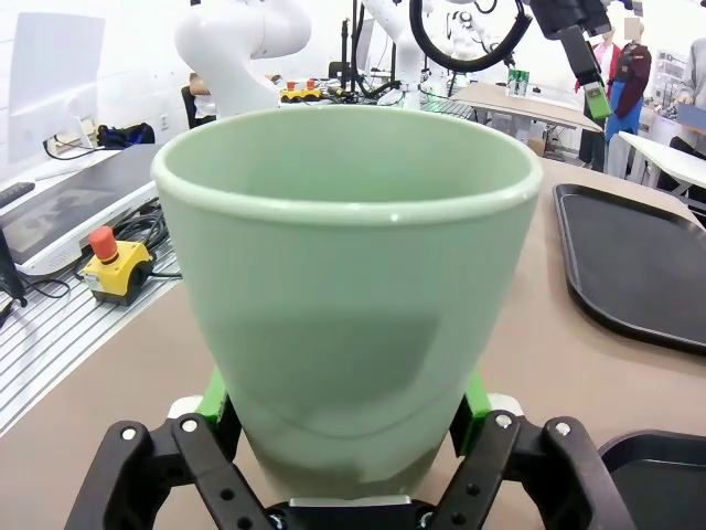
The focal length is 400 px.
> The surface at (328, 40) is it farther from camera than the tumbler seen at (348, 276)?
Yep
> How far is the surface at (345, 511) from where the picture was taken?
Approximately 7.6 cm
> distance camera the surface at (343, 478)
Approximately 9.9 cm
